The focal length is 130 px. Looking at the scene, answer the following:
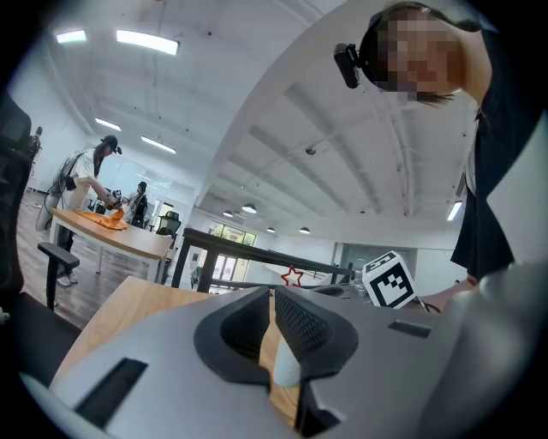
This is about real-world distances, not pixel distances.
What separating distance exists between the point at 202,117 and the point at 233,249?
418.7 centimetres

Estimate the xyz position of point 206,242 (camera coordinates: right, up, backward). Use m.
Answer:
(-0.342, -0.111, -0.616)

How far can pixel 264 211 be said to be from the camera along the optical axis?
7484mm

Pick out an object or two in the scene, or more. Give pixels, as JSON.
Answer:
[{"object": "star", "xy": [292, 275]}]

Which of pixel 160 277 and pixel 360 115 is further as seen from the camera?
pixel 360 115

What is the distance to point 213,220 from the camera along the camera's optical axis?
732.6 cm

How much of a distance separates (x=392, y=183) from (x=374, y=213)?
8.526 ft

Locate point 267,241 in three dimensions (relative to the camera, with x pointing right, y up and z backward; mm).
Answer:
(-379, -1303, -8033)

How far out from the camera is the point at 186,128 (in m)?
3.246

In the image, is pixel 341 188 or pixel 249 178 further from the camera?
pixel 249 178

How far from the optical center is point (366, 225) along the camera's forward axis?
5.631m

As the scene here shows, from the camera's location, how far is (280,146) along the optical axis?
140.61 inches

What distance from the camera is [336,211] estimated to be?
678.5cm

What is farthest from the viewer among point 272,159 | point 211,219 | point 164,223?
point 211,219

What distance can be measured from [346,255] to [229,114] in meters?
8.192

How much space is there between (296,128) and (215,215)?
246.59 inches

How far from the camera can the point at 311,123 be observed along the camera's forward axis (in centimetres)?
256.4

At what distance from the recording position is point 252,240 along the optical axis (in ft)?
25.150
